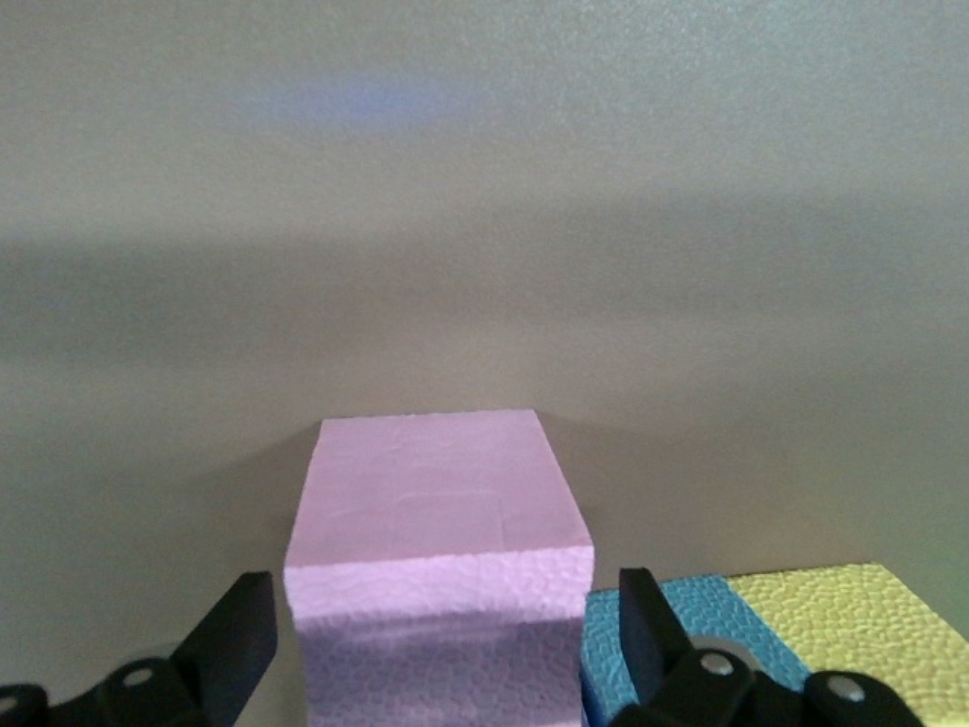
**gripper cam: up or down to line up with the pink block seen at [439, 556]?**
Up

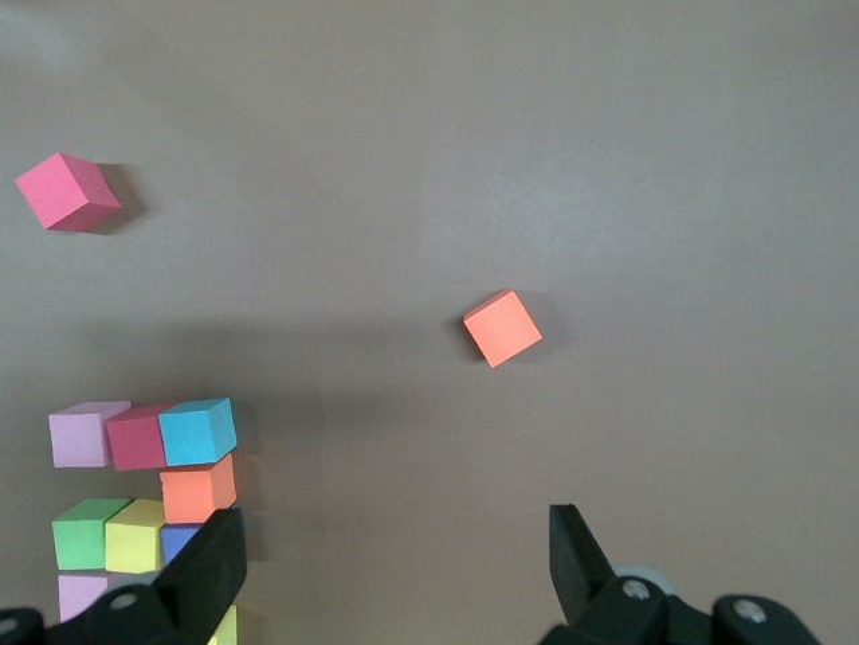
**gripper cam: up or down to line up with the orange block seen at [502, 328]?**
Up

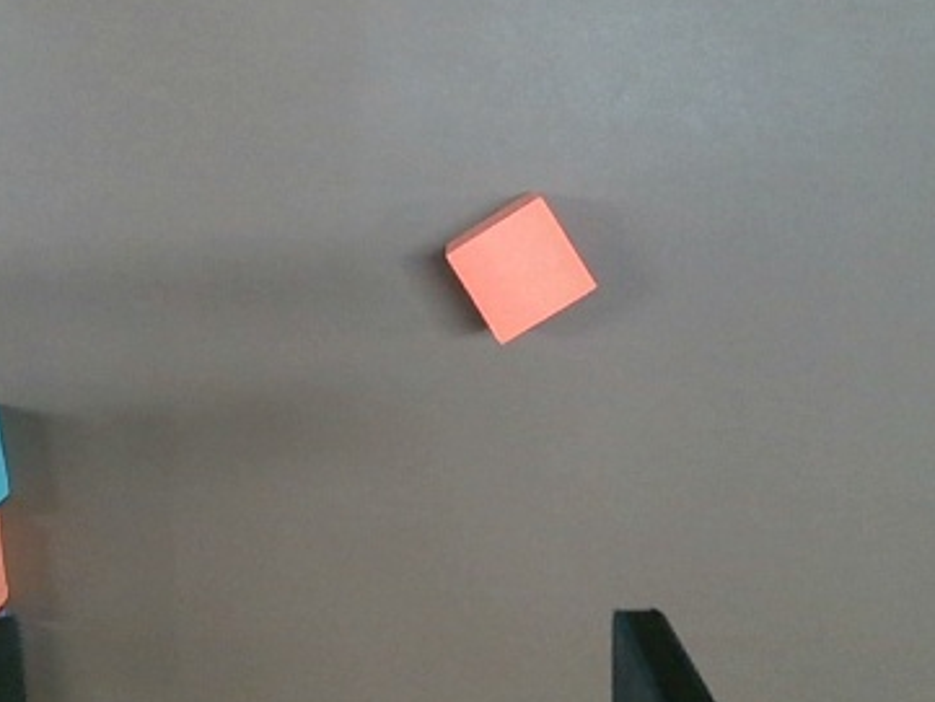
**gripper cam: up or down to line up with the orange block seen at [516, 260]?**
Up

